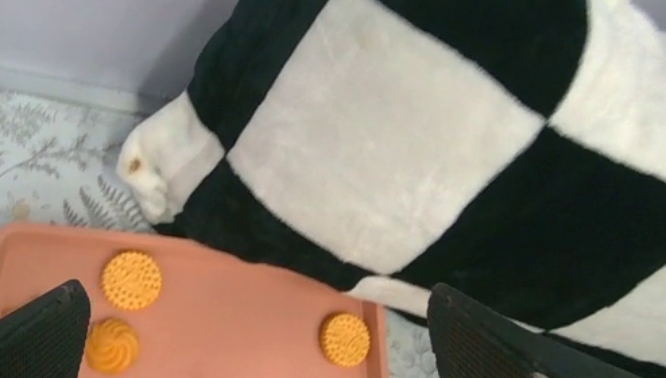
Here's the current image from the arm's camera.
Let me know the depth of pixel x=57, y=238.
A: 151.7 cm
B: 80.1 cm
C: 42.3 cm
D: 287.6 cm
C
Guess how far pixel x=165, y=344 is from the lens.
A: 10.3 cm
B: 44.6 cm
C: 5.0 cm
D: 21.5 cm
B
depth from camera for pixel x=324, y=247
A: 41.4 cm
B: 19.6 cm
A
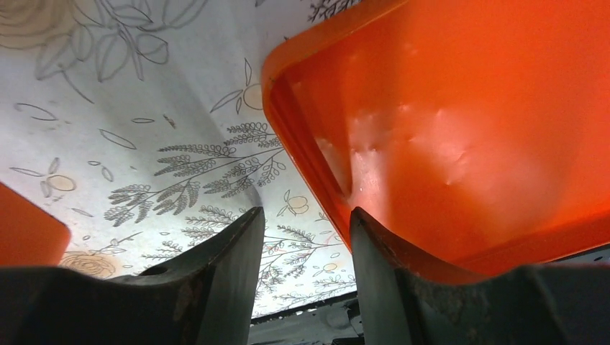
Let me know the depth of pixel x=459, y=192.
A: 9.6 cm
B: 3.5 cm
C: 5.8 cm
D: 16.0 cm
D
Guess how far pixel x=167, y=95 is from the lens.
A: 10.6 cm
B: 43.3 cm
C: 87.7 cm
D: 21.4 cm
A
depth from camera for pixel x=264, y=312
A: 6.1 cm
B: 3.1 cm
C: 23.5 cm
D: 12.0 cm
C
